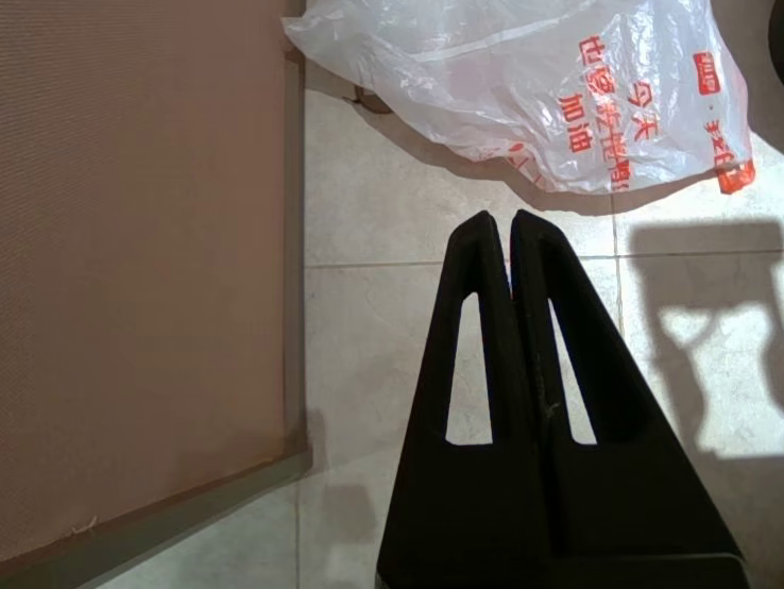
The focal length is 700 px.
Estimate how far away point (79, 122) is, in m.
0.34
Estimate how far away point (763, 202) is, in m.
0.67
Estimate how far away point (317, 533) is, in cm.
63.4
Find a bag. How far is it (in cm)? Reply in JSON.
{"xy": [510, 14], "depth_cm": 65.1}
